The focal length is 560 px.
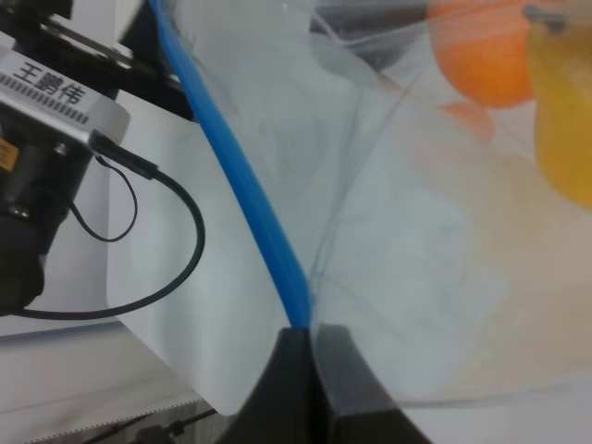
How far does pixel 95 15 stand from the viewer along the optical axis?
83.9cm

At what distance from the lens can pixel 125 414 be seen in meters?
1.519

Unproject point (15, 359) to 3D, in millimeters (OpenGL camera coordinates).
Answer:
(-616, -298, -1241)

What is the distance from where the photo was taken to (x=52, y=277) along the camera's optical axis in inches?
36.84

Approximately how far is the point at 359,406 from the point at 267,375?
1.7cm

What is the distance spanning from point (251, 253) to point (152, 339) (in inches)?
11.14

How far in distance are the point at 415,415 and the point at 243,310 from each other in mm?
260

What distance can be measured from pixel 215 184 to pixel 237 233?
69mm

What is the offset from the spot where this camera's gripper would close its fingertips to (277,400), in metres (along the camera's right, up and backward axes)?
(-0.006, 0.002, 0.032)

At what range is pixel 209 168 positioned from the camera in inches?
24.89

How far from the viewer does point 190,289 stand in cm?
67.9

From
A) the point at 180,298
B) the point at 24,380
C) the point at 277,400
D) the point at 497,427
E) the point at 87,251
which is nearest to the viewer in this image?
the point at 277,400

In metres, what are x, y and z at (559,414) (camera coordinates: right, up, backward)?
(0.143, -0.105, -0.311)

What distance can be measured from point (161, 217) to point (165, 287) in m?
0.091

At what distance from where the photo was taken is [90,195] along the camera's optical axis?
0.908 m

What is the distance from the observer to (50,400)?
135.5 cm

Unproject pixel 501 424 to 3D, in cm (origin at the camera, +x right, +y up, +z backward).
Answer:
(11.8, -11.7, -33.0)

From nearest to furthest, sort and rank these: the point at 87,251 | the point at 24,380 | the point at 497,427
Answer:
the point at 497,427
the point at 87,251
the point at 24,380

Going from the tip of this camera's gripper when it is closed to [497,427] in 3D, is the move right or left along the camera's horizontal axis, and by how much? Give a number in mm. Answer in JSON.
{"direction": "right", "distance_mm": 114}

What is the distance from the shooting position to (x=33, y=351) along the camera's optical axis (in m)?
1.256

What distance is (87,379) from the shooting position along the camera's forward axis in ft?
4.513

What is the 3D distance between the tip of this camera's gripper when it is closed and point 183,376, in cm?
61.9

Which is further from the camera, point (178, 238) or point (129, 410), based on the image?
point (129, 410)

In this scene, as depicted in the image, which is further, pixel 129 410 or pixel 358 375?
pixel 129 410

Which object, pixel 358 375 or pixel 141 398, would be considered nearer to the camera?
pixel 358 375

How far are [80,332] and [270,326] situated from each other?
88.7cm

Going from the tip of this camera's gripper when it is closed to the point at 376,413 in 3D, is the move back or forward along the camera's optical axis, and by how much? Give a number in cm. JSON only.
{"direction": "back", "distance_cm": 3.6}
